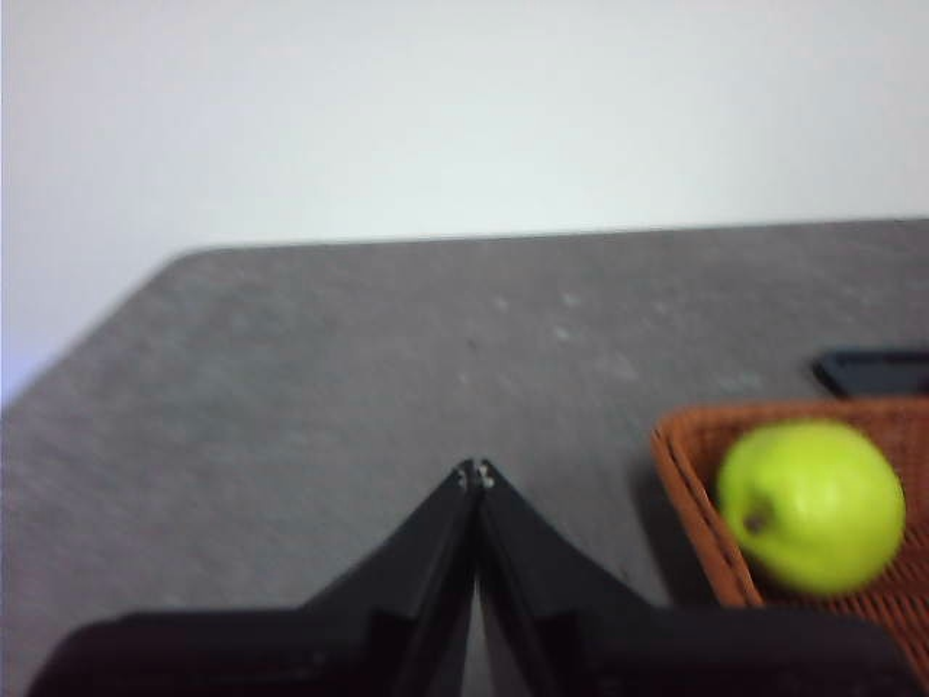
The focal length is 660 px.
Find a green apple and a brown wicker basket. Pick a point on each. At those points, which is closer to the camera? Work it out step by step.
Green apple: pixel (810, 506), depth ≈ 25.9 cm
Brown wicker basket: pixel (682, 466), depth ≈ 29.8 cm
Compare the depths: 25.9 < 29.8
Answer: green apple
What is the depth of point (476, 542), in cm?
11.5
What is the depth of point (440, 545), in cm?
9.5
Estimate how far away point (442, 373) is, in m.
0.511
